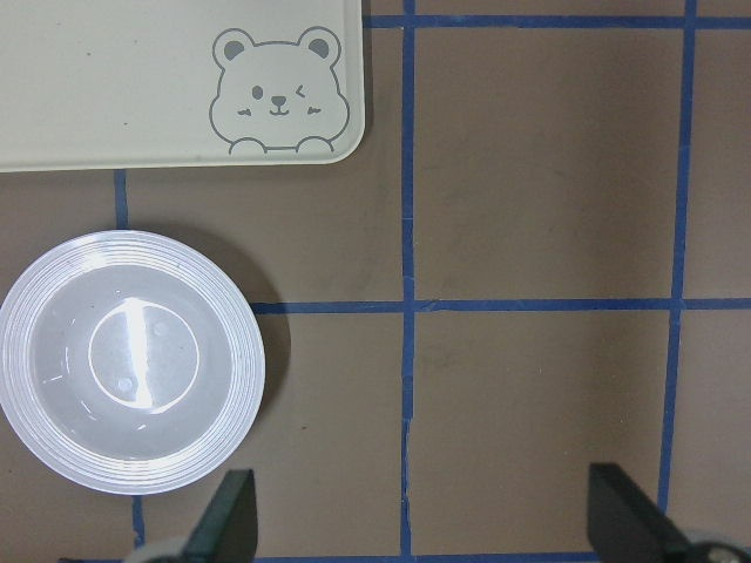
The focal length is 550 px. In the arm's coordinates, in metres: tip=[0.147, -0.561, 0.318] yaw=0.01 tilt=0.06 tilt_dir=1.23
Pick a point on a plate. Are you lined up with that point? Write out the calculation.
Plate: at (132, 368)
Spot straight below the gripper: (385, 328)
Offset right in the image ≈ -0.220 m
Offset up in the image ≈ -0.029 m
Image right, in the arm's axes = (cos(yaw), sin(yaw)) = (cos(0.01), sin(0.01)) = (1.000, 0.010)
Image up, in the arm's axes = (-sin(yaw), cos(yaw)) = (-0.010, 1.000)
Move = offset right * image right + offset up * image up = -0.220 * (1.000, 0.010) + (-0.029) * (-0.010, 1.000) = (-0.220, -0.031) m
New position = tip + move = (0.147, -0.561) + (-0.220, -0.031) = (-0.073, -0.592) m
Length of the move = sqrt((-0.220)^2 + (-0.031)^2) = 0.222 m
Lined up (within 0.02 m)? 0.222 >= 0.02, so no
